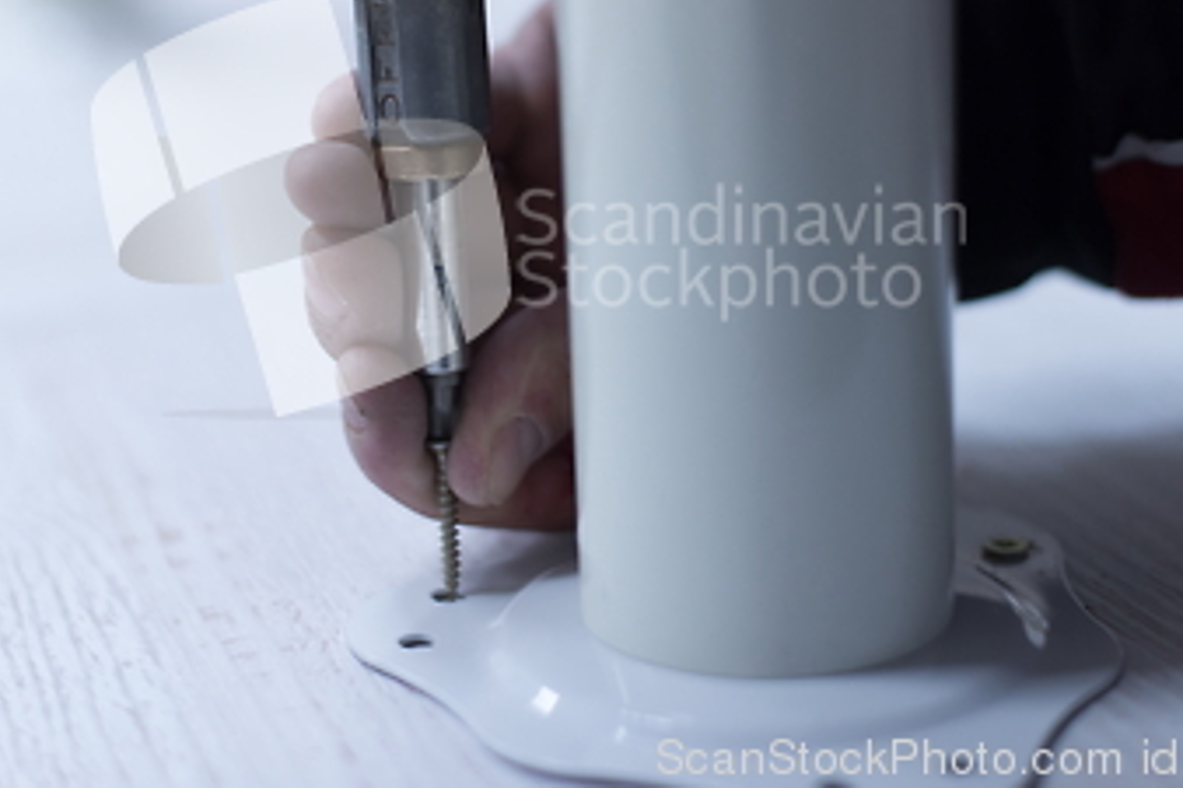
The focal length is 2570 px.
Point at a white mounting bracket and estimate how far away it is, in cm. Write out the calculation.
Pixel: (754, 723)
Endpoints: (355, 653), (1111, 681)
Apparent size = sqrt((1111 - 355)^2 + (681 - 653)^2) = 757 px
Physical size ≈ 11.8 cm
Distance from the camera = focal length * physical size / apparent size = 2570 * 11.8 / 757 = 40.1 cm
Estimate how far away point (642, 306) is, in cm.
38.9
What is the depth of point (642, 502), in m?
0.396
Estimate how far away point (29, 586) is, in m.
0.467
